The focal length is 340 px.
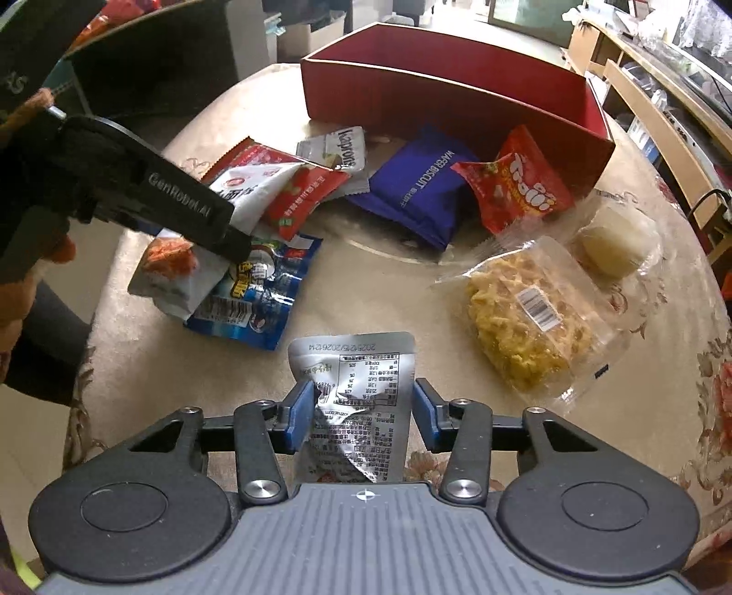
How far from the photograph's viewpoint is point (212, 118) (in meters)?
0.311

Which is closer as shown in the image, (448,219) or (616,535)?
(616,535)

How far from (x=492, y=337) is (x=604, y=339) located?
0.066 m

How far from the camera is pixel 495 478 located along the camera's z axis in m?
0.150

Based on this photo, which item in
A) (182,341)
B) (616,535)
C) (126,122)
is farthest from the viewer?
(126,122)

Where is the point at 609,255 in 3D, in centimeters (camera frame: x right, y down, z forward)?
(16.7, -3.7, 19.0)

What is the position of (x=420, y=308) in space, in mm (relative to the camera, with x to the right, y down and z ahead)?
(31, 0, 196)

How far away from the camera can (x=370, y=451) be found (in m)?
0.126

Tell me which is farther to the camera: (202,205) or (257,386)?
(257,386)

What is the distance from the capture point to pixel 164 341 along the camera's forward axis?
0.594ft

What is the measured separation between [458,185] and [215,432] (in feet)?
0.692

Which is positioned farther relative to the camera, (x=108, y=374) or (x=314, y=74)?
(x=314, y=74)

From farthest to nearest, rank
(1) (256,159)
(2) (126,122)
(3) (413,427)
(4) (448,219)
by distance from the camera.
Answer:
(2) (126,122), (1) (256,159), (4) (448,219), (3) (413,427)

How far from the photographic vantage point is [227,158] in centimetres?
25.0

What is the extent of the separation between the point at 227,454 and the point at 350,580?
140 millimetres

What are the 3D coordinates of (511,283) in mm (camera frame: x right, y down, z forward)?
(78, -14, 172)

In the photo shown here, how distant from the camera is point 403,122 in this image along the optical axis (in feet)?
0.856

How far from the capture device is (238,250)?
16.1 centimetres

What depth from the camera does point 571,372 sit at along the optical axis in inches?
5.96

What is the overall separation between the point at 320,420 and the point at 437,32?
0.421 metres

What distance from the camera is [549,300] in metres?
0.166

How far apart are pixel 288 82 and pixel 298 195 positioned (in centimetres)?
25.5

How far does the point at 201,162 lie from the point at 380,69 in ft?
0.583
